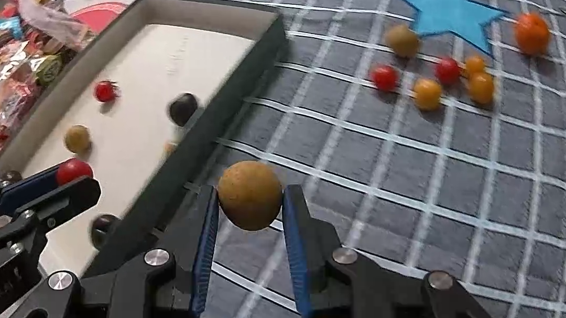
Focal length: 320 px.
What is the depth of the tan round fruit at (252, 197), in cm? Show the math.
Actual size: about 2.7 cm
Edge pixels: (234, 163), (268, 226)
Size in the image = sqrt((268 - 234)^2 + (226 - 163)^2) = 72 px
Depth = focal length * actual size / size in the image = 320 * 2.7 / 72 = 12.0 cm
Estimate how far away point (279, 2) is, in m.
0.332
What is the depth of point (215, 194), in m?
0.114
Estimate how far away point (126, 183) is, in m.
0.244
